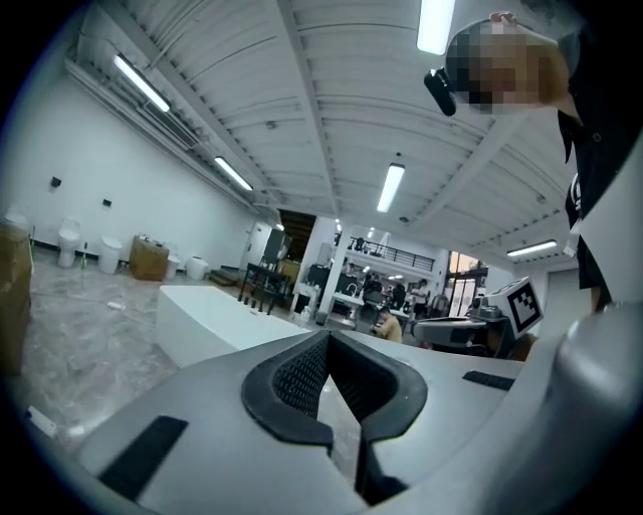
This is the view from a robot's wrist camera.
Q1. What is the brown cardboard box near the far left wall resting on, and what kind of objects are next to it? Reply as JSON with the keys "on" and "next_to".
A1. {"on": "the floor", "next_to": "white bathroom fixtures"}

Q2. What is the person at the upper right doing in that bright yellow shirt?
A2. The shirt of the person at the upper right is black, not bright yellow, and they are standing close to the camera.

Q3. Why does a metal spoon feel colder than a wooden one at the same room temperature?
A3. Metal conducts heat away from your hand faster than wood does.

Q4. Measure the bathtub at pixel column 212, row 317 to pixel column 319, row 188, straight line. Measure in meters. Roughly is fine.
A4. 3.2 m

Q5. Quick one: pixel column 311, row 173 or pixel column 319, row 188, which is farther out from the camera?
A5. pixel column 319, row 188

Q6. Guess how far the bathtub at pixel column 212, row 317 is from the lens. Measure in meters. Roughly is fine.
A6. 1.0 m

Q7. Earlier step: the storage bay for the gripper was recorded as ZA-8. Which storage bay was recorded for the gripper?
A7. Bay ZA-8

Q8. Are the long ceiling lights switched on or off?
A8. The long ceiling lights are switched on.

